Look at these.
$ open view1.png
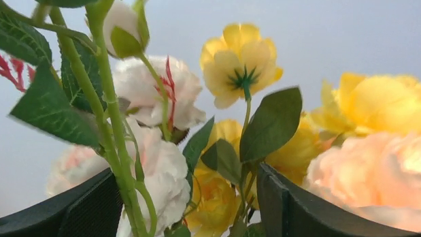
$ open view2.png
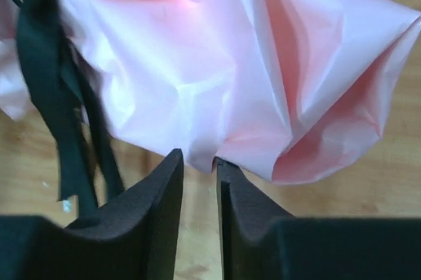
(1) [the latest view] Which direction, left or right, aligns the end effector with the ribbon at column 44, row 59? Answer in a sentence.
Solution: The lateral correction needed for the ribbon at column 44, row 59 is to the left.
